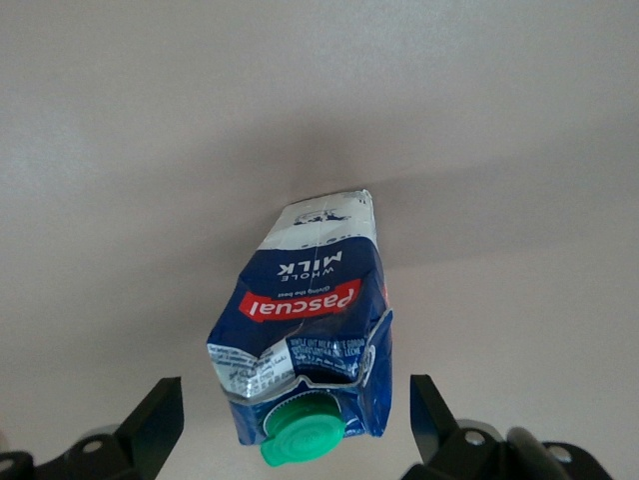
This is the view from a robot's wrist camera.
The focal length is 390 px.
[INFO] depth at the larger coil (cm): no larger coil visible
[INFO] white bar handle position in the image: not in view
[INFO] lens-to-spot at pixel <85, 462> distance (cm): 9.7
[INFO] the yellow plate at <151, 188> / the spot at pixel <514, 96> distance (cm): no yellow plate in view
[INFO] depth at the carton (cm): 15.5
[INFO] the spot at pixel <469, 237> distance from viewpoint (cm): 33.2
